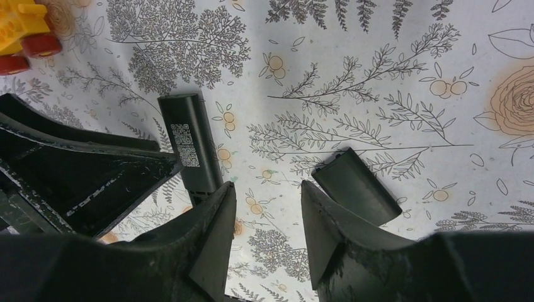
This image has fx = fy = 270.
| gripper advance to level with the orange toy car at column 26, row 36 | 15cm |
